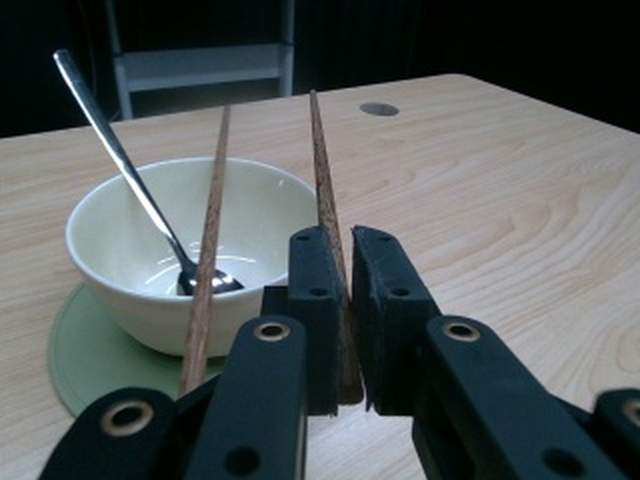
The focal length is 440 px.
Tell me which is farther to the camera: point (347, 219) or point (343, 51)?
point (343, 51)

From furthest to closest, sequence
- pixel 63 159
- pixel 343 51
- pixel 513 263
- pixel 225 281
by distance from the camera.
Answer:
pixel 343 51 > pixel 63 159 > pixel 513 263 > pixel 225 281

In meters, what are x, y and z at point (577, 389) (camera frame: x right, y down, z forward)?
(0.133, 0.077, 0.231)

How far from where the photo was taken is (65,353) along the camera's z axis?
8.27 inches

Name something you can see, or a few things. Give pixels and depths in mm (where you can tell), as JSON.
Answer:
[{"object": "cream bowl", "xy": [113, 261], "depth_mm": 221}, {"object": "brown chopstick", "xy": [325, 189]}, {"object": "metal spoon", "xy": [113, 151], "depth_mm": 227}, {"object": "green coaster", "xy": [79, 355], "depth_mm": 210}]

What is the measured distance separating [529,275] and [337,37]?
2.049m

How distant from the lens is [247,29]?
71.31 inches

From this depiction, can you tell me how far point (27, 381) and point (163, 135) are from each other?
29.8 cm

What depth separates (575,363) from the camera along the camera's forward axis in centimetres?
24.5

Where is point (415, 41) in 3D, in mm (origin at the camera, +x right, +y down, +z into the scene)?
(338, -713, 1571)

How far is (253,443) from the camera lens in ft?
0.165

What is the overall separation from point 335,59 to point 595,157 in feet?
6.132

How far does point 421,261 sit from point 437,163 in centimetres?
17.0

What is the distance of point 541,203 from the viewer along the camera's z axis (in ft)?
1.283

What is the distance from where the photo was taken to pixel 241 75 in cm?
184.8

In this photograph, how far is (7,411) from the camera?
0.187 m

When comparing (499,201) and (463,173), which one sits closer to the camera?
(499,201)

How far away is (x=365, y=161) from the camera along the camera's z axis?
430 millimetres
